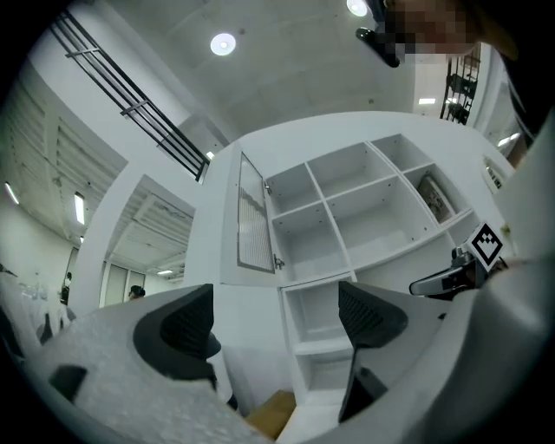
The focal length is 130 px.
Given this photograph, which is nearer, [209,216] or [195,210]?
[209,216]

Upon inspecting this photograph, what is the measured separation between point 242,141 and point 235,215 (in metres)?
2.163

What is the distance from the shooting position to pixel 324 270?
66.3cm

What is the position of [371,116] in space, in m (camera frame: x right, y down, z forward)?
(1.092, -1.217, 1.082)

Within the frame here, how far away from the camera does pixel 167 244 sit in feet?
8.381

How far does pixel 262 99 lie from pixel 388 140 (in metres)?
4.704

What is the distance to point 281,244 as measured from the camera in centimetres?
67.1

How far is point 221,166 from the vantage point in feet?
6.079

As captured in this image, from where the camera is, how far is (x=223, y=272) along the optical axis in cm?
25.5

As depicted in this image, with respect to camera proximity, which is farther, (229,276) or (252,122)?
(252,122)

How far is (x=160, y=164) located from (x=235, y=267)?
1.736 metres

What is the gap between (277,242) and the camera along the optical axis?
63.4 cm

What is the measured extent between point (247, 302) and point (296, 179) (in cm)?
87.2

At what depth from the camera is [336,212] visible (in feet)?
2.236

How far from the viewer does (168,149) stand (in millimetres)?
1501

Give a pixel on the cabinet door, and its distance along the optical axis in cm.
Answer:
[251, 212], 48.4 cm

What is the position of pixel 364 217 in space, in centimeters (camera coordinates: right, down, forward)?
(51.7, -2.1, 69.7)
